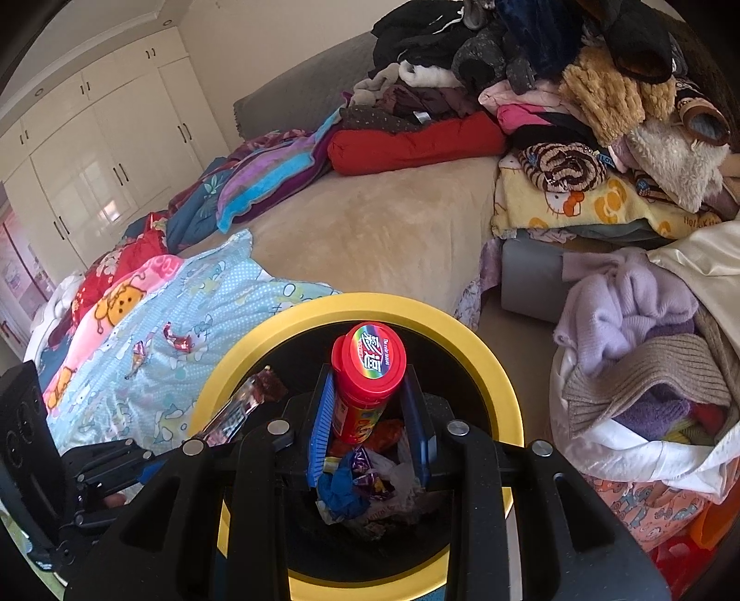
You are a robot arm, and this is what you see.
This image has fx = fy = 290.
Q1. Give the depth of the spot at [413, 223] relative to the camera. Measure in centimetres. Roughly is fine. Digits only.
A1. 50

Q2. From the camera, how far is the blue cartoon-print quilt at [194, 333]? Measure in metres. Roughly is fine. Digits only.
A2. 0.42

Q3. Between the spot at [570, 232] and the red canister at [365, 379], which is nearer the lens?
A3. red canister at [365, 379]

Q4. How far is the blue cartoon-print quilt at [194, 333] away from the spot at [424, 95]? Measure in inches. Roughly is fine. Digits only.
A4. 34

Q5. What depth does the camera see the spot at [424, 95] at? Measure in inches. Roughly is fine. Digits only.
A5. 26

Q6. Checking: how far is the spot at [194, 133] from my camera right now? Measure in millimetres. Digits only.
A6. 2208

